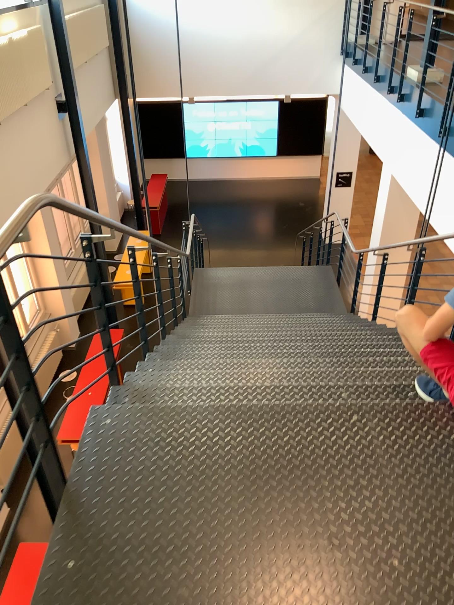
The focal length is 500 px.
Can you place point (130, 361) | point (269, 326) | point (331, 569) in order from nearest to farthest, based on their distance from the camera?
point (331, 569), point (130, 361), point (269, 326)

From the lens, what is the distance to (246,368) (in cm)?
288

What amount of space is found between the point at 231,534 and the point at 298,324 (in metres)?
3.44

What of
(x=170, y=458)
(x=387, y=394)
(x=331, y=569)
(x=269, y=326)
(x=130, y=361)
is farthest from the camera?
(x=269, y=326)

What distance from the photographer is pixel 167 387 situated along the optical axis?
235 cm

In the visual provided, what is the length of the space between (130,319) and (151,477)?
65.4 inches

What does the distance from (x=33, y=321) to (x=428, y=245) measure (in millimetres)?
3484

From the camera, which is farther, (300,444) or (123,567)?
(300,444)

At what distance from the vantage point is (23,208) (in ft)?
4.46

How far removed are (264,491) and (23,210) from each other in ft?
3.89

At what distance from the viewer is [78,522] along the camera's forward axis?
163 centimetres

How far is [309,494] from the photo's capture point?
1713mm

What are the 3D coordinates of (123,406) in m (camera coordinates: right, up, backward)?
(-0.43, -0.46, -2.08)

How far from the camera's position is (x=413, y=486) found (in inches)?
68.0

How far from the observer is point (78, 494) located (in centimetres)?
172

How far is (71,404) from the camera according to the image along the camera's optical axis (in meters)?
1.92

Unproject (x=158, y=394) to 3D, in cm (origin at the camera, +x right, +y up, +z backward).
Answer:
(-30, -43, -220)

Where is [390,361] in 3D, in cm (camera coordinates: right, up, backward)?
(99, -40, -303)

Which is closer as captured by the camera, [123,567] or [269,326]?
[123,567]

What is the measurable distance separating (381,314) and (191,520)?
362cm

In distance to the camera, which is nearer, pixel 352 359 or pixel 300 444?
pixel 300 444

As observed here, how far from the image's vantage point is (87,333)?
95.9 inches

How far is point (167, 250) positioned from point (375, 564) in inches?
107
